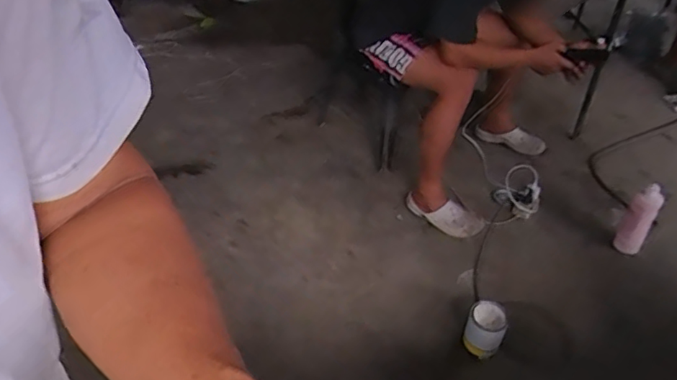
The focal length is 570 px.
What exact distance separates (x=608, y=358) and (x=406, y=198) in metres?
0.773

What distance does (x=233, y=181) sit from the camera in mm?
2040

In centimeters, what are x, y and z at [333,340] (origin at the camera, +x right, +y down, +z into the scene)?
(-1.3, 40.6, 152.8)

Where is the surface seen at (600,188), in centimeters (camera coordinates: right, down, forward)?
(94.1, -0.4, 204.1)

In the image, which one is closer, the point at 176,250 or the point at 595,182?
the point at 176,250

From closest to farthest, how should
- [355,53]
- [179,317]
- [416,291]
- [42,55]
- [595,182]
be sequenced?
[42,55] < [179,317] < [416,291] < [355,53] < [595,182]

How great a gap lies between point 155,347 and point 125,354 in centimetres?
1.7

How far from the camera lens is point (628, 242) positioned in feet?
6.035

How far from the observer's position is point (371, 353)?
1462 mm

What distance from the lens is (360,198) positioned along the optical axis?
191.5cm

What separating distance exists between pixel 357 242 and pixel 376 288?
181 mm

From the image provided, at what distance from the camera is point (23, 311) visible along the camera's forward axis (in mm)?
302

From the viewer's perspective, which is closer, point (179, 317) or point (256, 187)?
point (179, 317)

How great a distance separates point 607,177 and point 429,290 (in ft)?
3.625

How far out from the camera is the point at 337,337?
153.0 cm

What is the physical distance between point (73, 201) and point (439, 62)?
1.445 m

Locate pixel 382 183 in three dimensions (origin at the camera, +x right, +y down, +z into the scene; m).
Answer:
(0.150, -0.021, 1.926)

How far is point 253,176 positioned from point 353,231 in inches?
17.53

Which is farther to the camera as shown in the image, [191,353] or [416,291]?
[416,291]

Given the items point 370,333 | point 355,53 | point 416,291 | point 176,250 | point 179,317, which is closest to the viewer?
point 179,317

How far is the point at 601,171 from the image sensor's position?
2361mm

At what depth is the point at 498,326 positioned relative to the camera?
58.08 inches

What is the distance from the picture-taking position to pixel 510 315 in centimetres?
164.2
